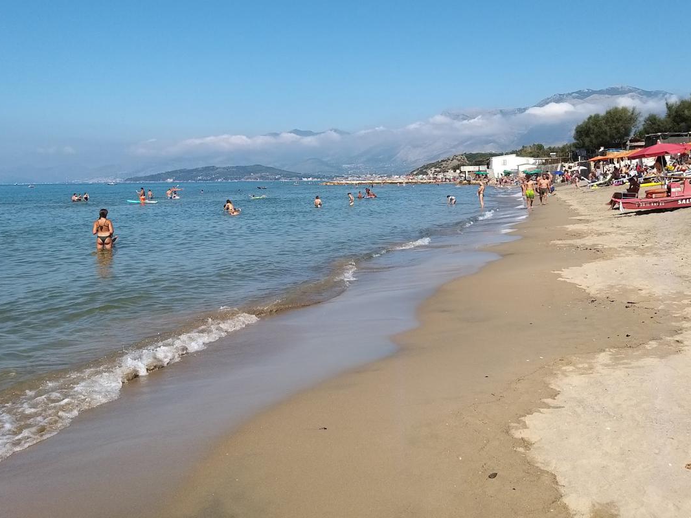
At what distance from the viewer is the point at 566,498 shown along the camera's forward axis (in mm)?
3342

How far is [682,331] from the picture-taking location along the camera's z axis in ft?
21.0

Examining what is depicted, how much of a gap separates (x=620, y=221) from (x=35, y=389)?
62.1ft

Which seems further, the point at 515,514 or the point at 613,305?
the point at 613,305

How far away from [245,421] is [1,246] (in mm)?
21921

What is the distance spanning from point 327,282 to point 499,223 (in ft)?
50.3

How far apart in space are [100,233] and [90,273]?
522 cm

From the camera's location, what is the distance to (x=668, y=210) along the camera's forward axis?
1991 centimetres

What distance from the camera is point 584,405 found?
4.61 meters

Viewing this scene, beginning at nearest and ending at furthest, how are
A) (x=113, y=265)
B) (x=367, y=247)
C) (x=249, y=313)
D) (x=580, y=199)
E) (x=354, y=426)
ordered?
(x=354, y=426)
(x=249, y=313)
(x=113, y=265)
(x=367, y=247)
(x=580, y=199)

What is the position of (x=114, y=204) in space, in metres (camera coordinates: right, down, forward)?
(-27.00, -6.33, 65.52)

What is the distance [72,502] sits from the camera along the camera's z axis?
381 centimetres

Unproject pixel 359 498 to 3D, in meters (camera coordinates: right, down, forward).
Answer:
(0.09, 1.53, 3.58)

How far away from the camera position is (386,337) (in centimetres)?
777

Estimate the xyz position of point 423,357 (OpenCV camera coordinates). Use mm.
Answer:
(925, 1167, 6662)

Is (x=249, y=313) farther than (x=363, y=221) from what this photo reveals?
No

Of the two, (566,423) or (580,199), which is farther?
(580,199)

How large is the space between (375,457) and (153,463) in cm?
172

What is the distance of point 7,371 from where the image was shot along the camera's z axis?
6.84m

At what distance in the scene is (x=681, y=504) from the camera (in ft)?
10.3

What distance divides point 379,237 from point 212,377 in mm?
17092

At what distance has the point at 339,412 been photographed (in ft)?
16.7

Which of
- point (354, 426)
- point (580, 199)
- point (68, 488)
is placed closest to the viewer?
point (68, 488)
